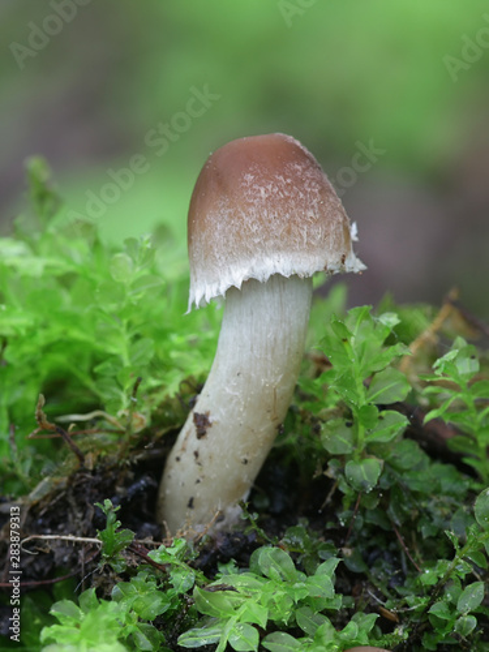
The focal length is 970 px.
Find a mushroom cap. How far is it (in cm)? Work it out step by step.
Location: (264, 218)
Endpoints: (188, 243), (335, 193)
Size in pixels = √((335 − 188)² + (243 − 193)²) = 155 px
Actual size ≈ 1.9 cm
Distance = focal length × actual size / size in pixels = 970 × 1.9 / 155 = 11.9 cm
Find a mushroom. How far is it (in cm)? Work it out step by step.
Location: (260, 321)
Endpoints: (201, 528), (287, 137)
Size in pixels = √((287 − 201)² + (528 − 137)²) = 400 px
Actual size ≈ 5.1 cm
Distance = focal length × actual size / size in pixels = 970 × 5.1 / 400 = 12.4 cm
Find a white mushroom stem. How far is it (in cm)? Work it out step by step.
Location: (239, 404)
Endpoints: (187, 527), (291, 277)
Size in pixels = √((291 − 187)² + (527 − 277)²) = 271 px
Actual size ≈ 3.6 cm
Distance = focal length × actual size / size in pixels = 970 × 3.6 / 271 = 12.9 cm
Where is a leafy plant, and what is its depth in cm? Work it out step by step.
Location: (363, 393)
Endpoints: (361, 490), (364, 307)
Size in pixels = √((364 − 361)² + (490 − 307)²) = 183 px
Actual size ≈ 2.3 cm
Distance = focal length × actual size / size in pixels = 970 × 2.3 / 183 = 12.2 cm
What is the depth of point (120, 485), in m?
0.130
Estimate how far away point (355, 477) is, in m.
0.118
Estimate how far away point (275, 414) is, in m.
0.128
